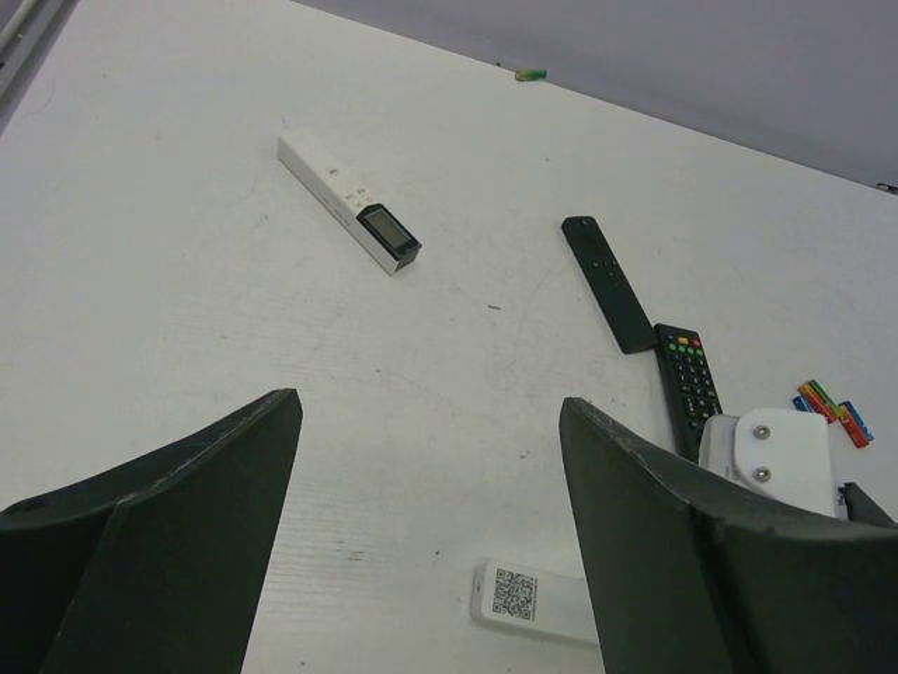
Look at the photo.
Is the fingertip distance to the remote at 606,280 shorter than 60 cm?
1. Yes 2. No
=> 1.
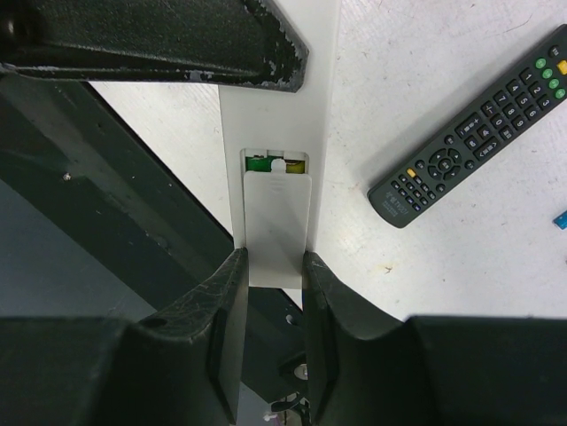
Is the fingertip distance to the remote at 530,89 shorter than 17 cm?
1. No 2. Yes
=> 1.
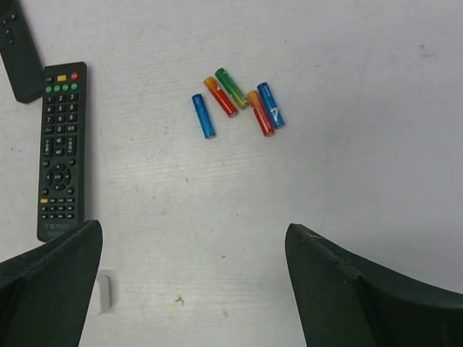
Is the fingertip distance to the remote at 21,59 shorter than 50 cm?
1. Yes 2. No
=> 1.
